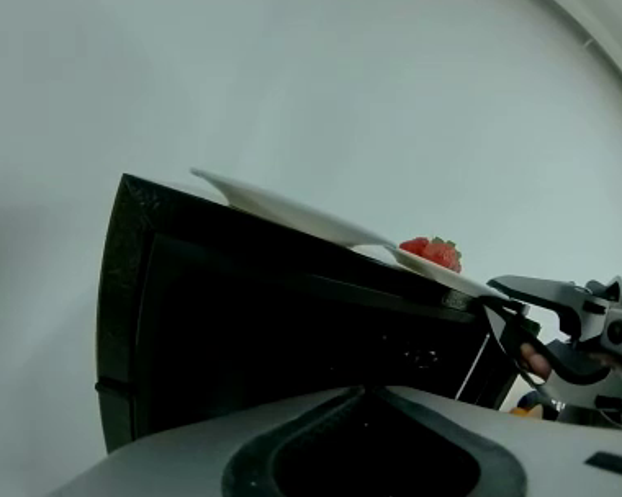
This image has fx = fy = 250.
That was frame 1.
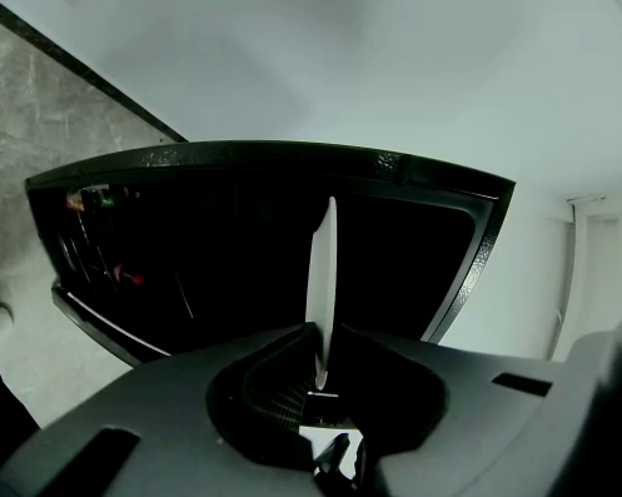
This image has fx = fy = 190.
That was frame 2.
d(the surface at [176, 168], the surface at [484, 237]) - 11.1 in
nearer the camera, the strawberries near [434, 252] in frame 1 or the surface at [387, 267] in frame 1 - the surface at [387, 267] in frame 1
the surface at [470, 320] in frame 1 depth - 9.3 in
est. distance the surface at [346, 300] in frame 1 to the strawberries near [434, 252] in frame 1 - 4.7 in
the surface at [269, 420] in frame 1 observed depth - 2.9 in
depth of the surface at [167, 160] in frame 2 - 5.6 in
